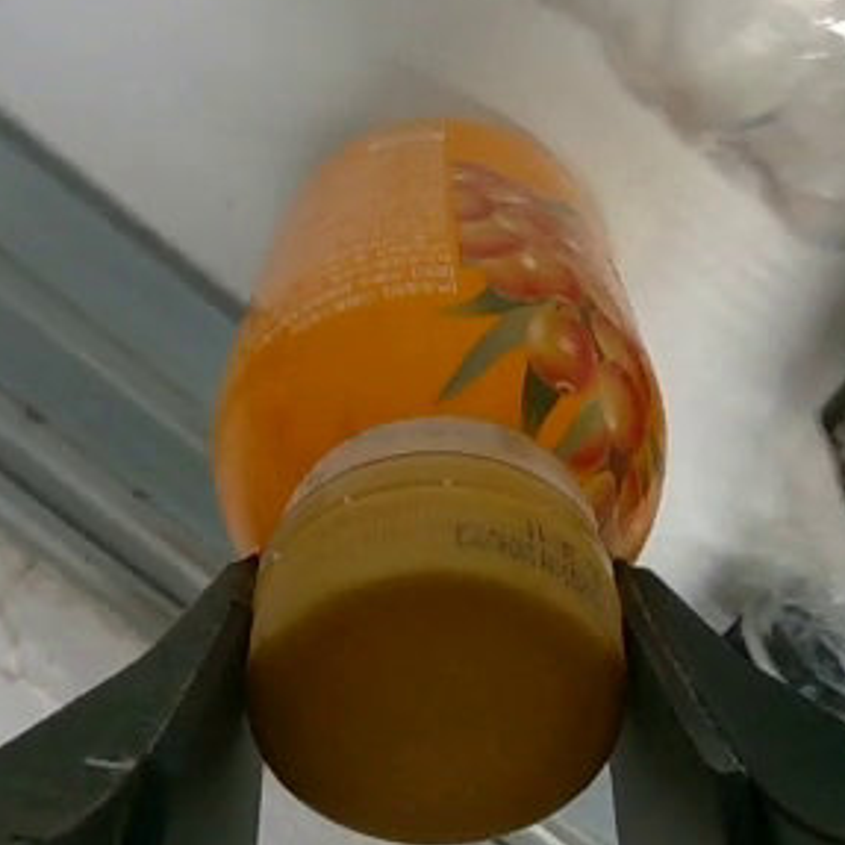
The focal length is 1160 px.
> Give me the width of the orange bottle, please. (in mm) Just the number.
57
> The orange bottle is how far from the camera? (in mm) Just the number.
128
